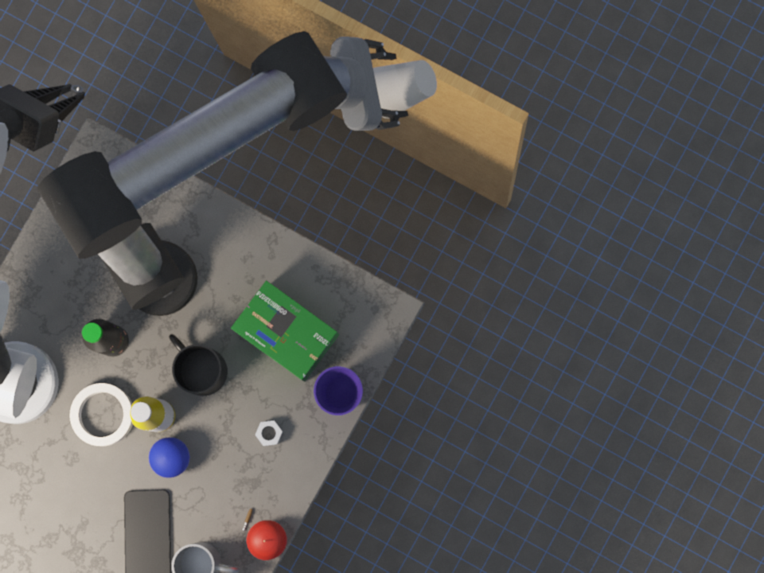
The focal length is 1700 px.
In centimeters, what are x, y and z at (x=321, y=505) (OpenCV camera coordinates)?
(-12.4, 44.6, 346.7)

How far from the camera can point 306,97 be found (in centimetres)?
231.2

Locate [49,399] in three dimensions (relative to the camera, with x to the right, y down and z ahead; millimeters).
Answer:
(-548, 186, 2811)

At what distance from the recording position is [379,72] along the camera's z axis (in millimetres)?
2552

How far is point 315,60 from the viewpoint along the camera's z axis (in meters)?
2.331

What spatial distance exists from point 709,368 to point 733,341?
2.91 inches

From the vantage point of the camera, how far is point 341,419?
2.819 meters

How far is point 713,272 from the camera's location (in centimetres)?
348.5

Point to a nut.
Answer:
(261, 430)

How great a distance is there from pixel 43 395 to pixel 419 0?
1.264 metres

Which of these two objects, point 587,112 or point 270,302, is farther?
point 587,112

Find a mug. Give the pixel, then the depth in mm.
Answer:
[198,368], 2834 mm

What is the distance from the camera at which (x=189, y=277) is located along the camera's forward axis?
2820 millimetres

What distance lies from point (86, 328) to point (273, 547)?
1.516ft

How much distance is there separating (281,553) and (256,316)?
387mm

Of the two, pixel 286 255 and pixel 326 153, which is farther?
pixel 326 153

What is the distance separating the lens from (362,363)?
2.828 meters

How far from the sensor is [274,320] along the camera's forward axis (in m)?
2.780

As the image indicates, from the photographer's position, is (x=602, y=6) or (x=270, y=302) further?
(x=602, y=6)
